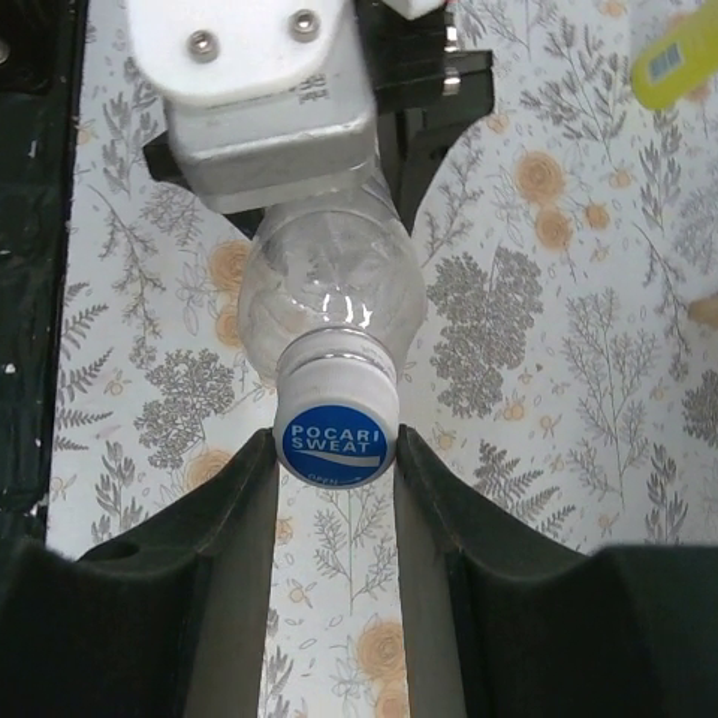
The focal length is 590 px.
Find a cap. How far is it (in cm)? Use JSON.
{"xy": [337, 410], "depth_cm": 13.2}
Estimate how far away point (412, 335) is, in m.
0.179
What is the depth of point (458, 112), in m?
0.173
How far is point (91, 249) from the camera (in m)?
0.396
